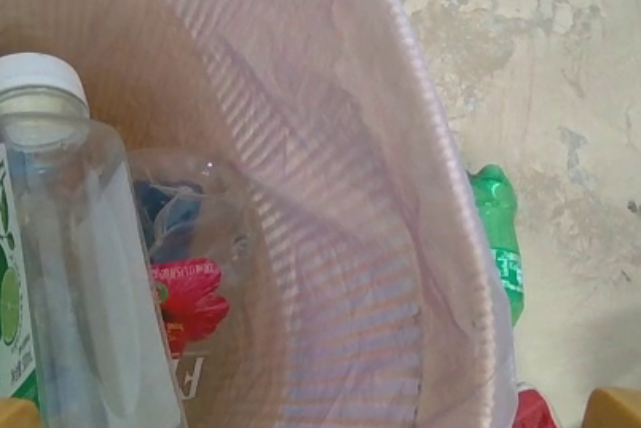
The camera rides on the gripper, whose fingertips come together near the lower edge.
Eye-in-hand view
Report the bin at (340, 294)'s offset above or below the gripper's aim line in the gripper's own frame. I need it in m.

down: 0.037

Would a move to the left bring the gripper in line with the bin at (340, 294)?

No.

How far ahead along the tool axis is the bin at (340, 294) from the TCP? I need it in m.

0.084

